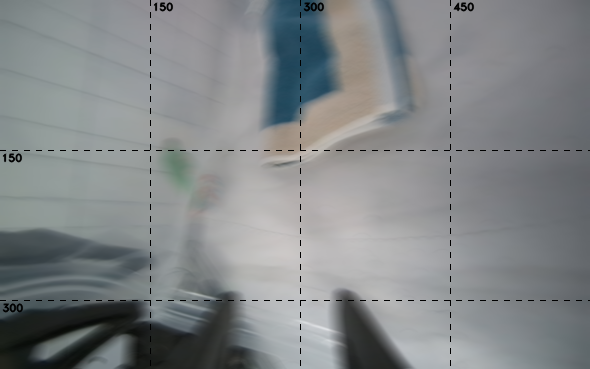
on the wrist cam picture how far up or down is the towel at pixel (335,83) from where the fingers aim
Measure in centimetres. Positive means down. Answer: -8.0
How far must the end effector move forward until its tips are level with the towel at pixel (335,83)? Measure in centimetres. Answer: 17.5
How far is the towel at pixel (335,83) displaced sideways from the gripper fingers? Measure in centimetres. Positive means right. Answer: +4.6
